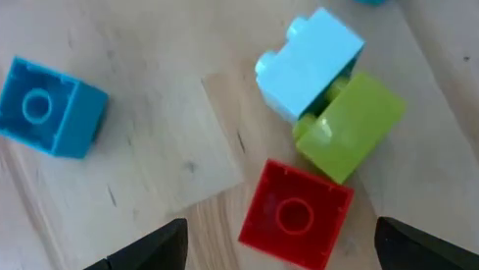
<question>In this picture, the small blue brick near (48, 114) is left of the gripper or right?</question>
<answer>Left, I think.</answer>
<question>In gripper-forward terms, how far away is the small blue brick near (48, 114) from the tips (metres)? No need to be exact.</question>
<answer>Something like 0.03 m.</answer>
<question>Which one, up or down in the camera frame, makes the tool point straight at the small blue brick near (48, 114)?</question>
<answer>Go up.</answer>
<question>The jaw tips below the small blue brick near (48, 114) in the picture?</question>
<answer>Yes.</answer>
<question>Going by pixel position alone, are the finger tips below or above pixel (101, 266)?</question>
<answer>In the photo, the finger tips are above pixel (101, 266).</answer>
